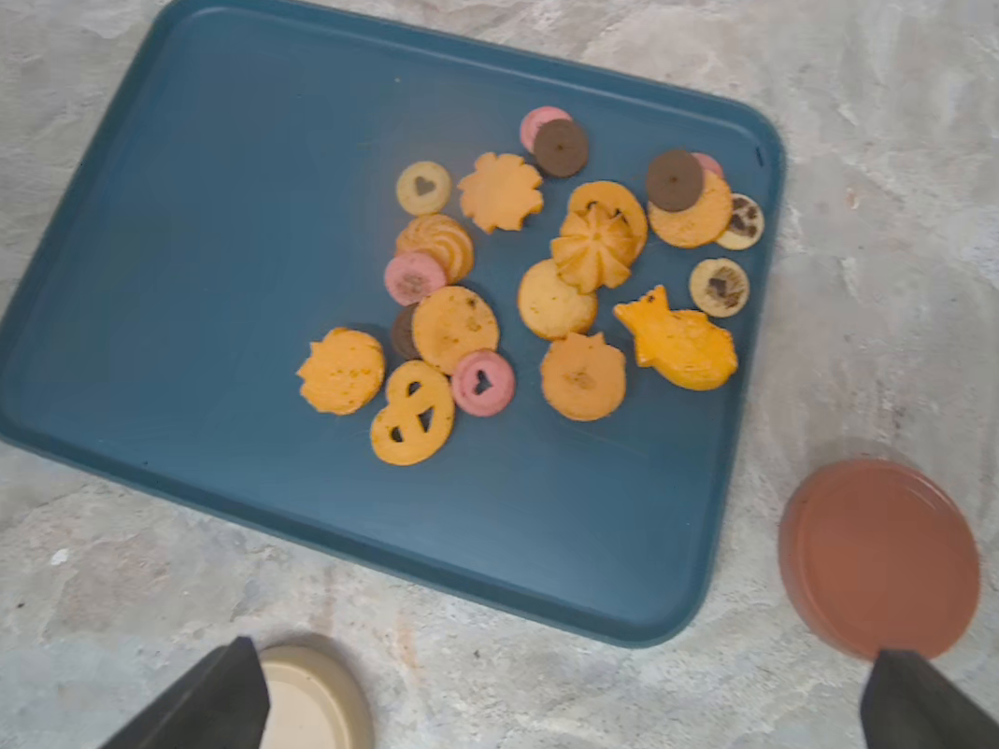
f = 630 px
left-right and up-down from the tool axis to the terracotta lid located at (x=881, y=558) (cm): right 14.4; down 13.0
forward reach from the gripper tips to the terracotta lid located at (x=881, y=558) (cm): 14.8
